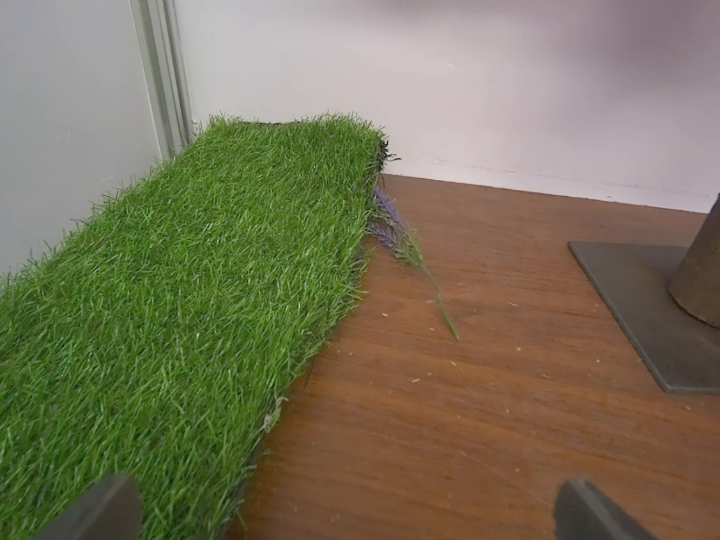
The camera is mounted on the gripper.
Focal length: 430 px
(1) Looking at this frame, how far are the fingertips from the dark plate at <671, 317> (mm)? Leave out the unit.
Solution: 312
